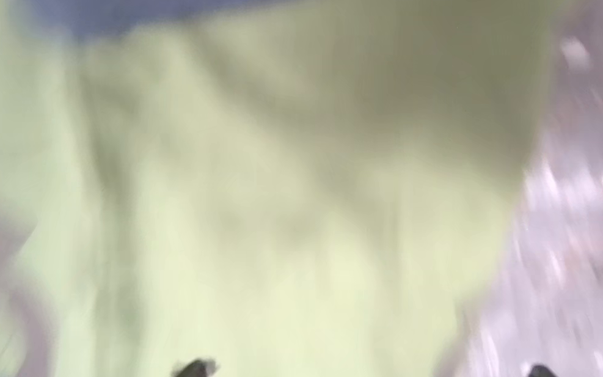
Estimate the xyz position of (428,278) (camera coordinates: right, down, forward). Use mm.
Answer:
(45, 29, 141)

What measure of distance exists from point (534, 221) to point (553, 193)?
0.011m

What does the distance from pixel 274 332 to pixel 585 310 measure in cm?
11.2

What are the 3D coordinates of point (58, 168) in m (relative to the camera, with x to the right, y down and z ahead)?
(-0.073, -0.007, 0.142)

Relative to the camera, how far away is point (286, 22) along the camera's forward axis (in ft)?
0.365

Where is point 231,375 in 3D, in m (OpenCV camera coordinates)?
(-0.024, 0.063, 0.165)

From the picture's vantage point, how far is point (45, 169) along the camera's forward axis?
144 millimetres

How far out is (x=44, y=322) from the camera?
0.175 m

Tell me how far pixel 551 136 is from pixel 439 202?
0.040 metres

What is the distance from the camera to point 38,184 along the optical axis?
0.484 feet

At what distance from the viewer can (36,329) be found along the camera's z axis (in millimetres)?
178

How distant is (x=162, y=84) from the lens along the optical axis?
0.120 meters

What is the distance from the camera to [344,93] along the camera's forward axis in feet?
0.386

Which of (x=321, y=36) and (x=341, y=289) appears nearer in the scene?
(x=321, y=36)

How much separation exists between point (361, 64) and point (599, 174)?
0.276ft

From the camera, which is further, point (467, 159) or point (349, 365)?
point (349, 365)

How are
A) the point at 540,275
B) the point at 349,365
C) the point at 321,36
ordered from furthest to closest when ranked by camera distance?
the point at 349,365
the point at 540,275
the point at 321,36

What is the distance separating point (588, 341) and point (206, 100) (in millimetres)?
155

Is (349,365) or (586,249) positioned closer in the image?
(586,249)

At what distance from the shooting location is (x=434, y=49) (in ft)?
0.360

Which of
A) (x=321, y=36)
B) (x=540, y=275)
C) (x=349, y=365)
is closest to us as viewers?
(x=321, y=36)

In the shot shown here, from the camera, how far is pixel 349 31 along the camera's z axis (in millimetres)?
111

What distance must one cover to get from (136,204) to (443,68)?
0.100 m
